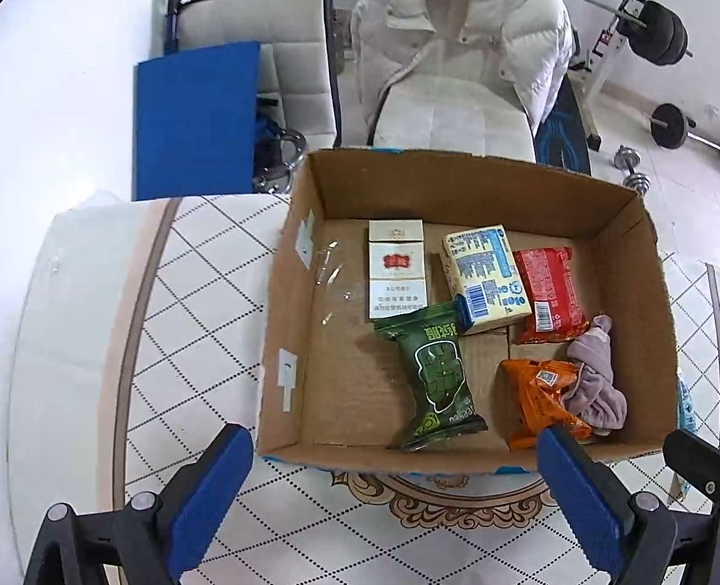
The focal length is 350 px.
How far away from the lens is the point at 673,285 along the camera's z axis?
342 millimetres

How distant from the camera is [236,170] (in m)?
0.70

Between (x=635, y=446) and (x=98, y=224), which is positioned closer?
(x=635, y=446)

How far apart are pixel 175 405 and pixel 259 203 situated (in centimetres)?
25.5

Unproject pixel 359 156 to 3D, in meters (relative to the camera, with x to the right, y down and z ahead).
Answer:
(-0.002, -0.120, 0.295)

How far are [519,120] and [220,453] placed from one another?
102.8cm

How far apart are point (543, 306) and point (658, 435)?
0.557ft

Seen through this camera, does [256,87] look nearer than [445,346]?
No

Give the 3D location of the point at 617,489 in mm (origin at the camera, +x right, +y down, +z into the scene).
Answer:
(64, 49, 61)

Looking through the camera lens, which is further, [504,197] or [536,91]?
[536,91]

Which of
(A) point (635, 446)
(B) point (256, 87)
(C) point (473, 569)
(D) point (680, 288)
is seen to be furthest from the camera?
(B) point (256, 87)

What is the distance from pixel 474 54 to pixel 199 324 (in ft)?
3.20

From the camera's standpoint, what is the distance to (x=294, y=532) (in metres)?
0.28

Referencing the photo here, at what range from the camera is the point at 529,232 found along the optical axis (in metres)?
0.37

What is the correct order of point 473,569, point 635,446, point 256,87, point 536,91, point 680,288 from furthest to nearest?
point 536,91, point 256,87, point 680,288, point 473,569, point 635,446

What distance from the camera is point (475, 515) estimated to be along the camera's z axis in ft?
0.91

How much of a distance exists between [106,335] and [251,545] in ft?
1.01

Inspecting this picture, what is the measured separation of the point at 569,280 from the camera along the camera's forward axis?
308mm

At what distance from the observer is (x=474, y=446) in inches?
11.67

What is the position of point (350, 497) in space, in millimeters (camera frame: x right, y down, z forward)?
(-13, 193, 295)

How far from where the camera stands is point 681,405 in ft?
0.89

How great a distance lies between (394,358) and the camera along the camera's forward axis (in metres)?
0.33

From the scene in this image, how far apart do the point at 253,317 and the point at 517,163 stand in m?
0.30
